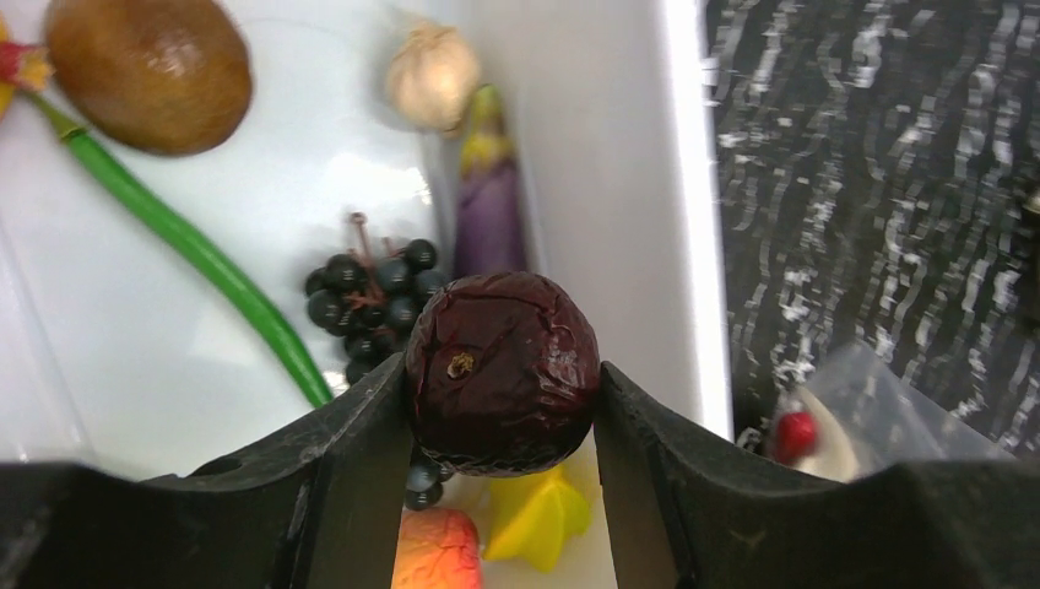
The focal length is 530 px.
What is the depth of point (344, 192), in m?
0.273
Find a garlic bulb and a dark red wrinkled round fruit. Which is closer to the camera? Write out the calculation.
Garlic bulb: at (434, 66), depth ~ 24.2 cm
Dark red wrinkled round fruit: at (503, 350), depth ~ 11.7 cm
Comparison: 11.7 < 24.2
Closer to the camera: dark red wrinkled round fruit
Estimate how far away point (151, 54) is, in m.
0.206
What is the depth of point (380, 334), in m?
0.265
